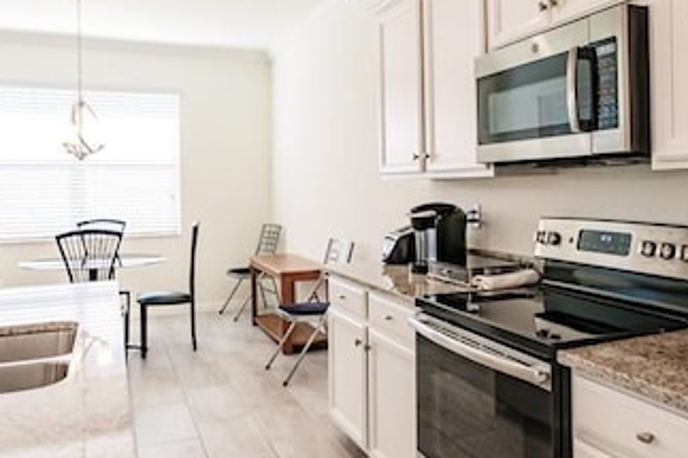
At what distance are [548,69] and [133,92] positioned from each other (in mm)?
5035

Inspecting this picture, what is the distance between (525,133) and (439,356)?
799 millimetres

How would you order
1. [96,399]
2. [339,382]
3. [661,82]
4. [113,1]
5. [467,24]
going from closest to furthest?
[96,399]
[661,82]
[467,24]
[339,382]
[113,1]

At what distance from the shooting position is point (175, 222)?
6.36m

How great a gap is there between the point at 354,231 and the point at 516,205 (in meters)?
1.95

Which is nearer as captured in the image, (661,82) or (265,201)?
(661,82)

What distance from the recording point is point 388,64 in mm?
3154

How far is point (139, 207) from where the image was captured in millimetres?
6238

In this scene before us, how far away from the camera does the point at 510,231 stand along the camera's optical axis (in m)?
2.72

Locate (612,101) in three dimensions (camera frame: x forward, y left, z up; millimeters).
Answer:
(1683, -757, 361)

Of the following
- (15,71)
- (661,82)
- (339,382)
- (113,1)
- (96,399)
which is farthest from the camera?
(15,71)

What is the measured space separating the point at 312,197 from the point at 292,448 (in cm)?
259

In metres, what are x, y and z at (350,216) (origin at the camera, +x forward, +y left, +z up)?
(4.56, -0.06, 0.11)

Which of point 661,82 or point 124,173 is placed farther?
point 124,173

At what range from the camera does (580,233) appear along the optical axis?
2.15 meters

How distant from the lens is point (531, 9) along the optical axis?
206 cm

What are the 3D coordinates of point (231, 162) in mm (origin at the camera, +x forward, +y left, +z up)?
(6506, 1131, 696)

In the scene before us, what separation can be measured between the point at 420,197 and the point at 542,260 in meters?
1.21

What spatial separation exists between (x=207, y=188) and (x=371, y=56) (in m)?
2.91

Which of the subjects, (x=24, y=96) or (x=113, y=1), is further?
(x=24, y=96)

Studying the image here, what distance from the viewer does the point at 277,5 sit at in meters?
4.81

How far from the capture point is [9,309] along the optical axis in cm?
232

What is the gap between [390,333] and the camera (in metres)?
2.49
